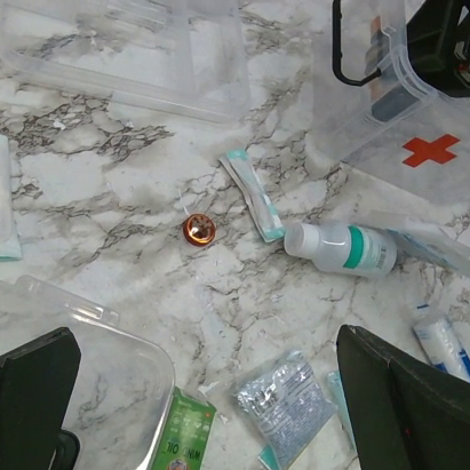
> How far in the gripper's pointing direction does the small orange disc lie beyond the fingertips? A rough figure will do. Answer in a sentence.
Projected onto the approach axis, the distance from the fingertips to the small orange disc comes to 18 centimetres.
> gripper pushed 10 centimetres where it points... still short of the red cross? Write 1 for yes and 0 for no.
1
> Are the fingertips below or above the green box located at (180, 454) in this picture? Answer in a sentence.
In the picture, the fingertips are above the green box located at (180, 454).
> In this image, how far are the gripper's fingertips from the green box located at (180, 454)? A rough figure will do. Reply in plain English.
Straight-line range from the fingertips to the green box: 17 centimetres.
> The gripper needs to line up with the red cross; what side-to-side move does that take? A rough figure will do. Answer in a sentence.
Compared with the fingertips, the red cross sits off to the side by 20 centimetres to the right.
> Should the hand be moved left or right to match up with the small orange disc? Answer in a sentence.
Horizontally, the small orange disc is offset from the gripper to the left.
